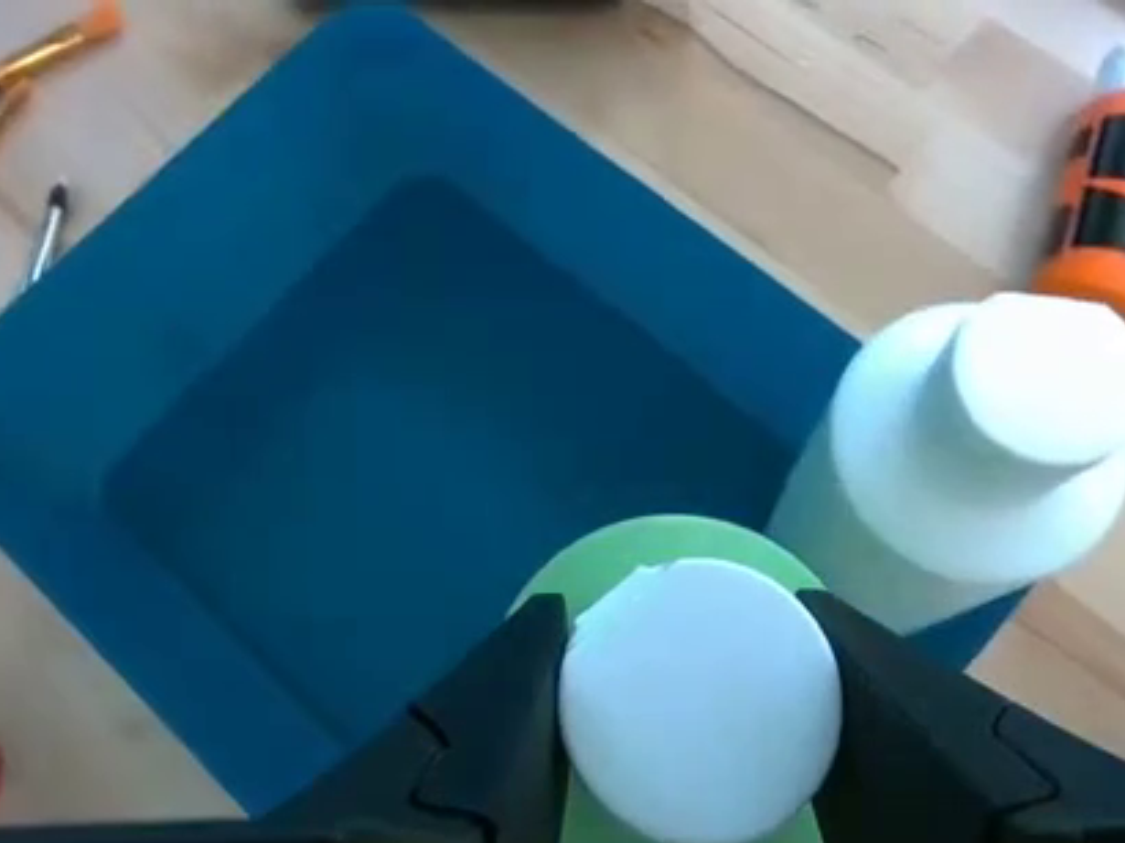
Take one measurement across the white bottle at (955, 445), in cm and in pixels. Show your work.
Actual span ~ 4.7 cm
Edges: (841, 384), (1110, 527)
Apparent span = sqrt((1110 - 841)**2 + (527 - 384)**2) = 305 px
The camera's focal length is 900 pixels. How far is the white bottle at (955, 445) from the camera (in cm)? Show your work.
Depth = focal length * actual span / apparent span = 900 * 4.7 / 305 = 13.9 cm
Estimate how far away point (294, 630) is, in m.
0.28
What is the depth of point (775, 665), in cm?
8.5
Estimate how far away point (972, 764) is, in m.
0.07
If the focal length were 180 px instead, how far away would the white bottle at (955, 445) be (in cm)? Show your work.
Depth = focal length * actual span / apparent span = 180 * 4.7 / 305 = 2.8 cm
